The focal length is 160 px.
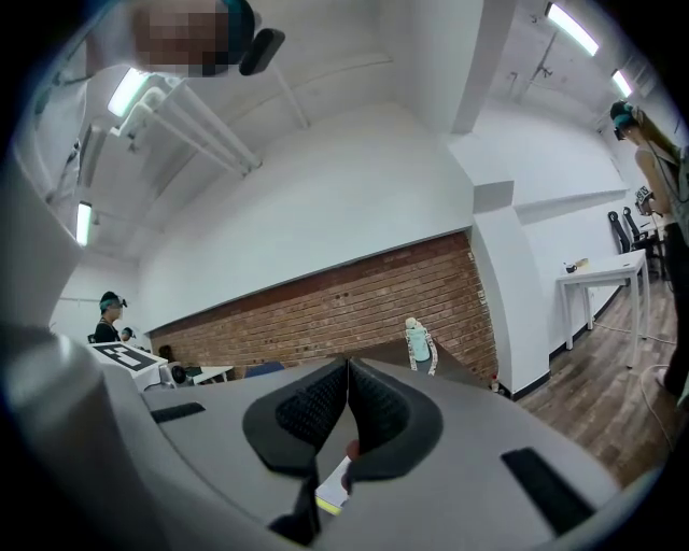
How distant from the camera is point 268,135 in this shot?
147.2 centimetres

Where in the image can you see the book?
[332,489]

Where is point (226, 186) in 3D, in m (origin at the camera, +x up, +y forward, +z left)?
(1.142, 1.644, 1.518)

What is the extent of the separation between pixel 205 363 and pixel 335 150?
2995mm

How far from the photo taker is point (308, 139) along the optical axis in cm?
145.8

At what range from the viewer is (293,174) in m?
1.425

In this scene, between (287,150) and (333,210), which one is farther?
(287,150)

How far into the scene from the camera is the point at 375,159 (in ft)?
4.160

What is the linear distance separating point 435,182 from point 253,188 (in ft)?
5.927

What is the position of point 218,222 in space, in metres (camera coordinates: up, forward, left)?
(0.643, 1.589, 1.518)

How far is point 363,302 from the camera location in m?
1.306

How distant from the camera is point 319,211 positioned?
1.313 metres

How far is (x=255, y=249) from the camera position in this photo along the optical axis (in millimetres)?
1409

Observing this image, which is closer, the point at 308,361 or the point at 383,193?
the point at 383,193

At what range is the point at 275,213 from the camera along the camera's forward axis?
4.621 feet

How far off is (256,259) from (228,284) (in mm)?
436

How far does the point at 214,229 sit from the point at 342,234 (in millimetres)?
1586
